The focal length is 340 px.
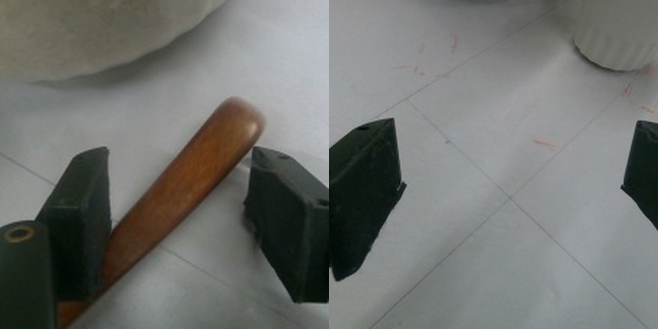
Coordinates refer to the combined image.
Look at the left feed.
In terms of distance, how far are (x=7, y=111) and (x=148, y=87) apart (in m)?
0.06

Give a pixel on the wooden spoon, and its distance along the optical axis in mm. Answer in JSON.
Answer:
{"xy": [170, 199], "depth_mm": 107}

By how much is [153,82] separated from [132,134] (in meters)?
0.02

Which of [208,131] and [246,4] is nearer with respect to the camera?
[208,131]

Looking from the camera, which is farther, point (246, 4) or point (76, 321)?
point (246, 4)

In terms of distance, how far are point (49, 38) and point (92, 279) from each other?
0.06 meters

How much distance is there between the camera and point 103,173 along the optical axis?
0.281 ft

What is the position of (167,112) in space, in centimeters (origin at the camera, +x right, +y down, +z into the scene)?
(0.1, -1.9, 12.6)

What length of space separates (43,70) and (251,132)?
0.222 feet

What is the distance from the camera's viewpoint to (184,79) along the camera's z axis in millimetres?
129

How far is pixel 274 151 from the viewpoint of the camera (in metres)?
0.09

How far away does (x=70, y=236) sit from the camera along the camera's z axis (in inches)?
2.71

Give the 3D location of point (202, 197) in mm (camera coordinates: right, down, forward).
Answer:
(12, 10, 109)

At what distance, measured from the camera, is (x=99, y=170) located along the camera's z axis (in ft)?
0.28

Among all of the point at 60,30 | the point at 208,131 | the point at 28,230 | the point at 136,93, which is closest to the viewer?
the point at 28,230

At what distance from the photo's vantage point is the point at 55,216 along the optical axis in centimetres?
6.8

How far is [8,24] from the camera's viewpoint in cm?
8.4

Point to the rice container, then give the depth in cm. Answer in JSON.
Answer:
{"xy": [37, 14], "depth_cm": 8.2}

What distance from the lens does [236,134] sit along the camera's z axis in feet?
0.33
